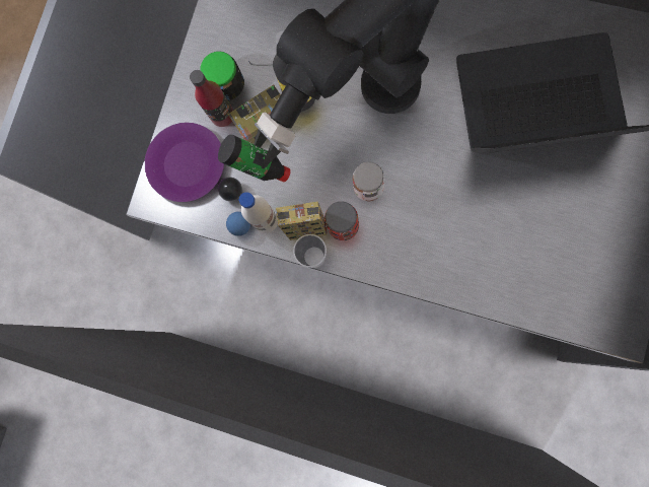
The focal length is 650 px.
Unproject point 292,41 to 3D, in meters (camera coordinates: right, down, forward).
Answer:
(-0.056, -0.350, 1.115)

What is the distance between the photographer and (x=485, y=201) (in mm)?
1478

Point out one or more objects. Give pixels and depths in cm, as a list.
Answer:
- plate (184,162): 154.3 cm
- bottle (258,212): 134.1 cm
- cup (309,251): 148.7 cm

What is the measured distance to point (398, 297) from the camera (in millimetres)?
2110

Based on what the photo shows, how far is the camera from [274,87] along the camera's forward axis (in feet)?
4.889

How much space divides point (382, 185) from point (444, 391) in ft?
2.970

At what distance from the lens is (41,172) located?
4.784 ft

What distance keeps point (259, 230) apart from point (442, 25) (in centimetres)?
65.6

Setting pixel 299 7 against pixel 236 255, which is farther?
pixel 236 255

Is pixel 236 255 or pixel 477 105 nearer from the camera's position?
pixel 477 105

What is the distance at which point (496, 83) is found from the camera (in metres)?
1.505

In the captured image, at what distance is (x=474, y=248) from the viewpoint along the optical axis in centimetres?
146.4

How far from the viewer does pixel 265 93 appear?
1490 mm

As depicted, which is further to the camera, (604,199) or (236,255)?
(236,255)

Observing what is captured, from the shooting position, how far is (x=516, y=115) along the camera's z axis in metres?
1.489

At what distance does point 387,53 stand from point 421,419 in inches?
39.36

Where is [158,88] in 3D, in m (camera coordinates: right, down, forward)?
(-0.505, -0.471, 1.947)

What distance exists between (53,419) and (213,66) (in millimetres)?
1366
